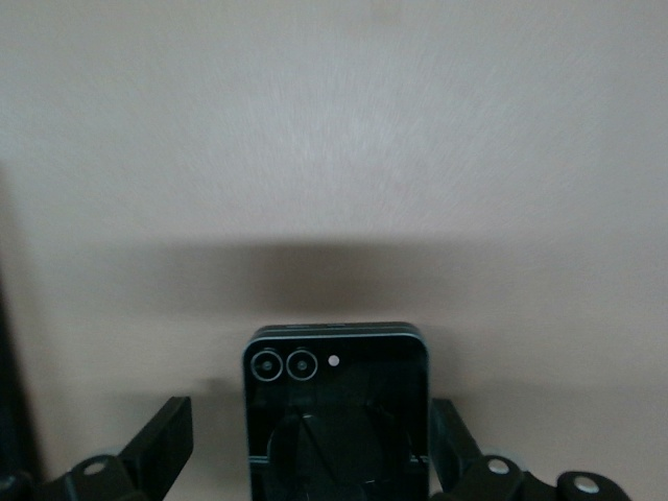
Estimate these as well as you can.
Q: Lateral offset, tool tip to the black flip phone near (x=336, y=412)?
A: 10 mm to the right
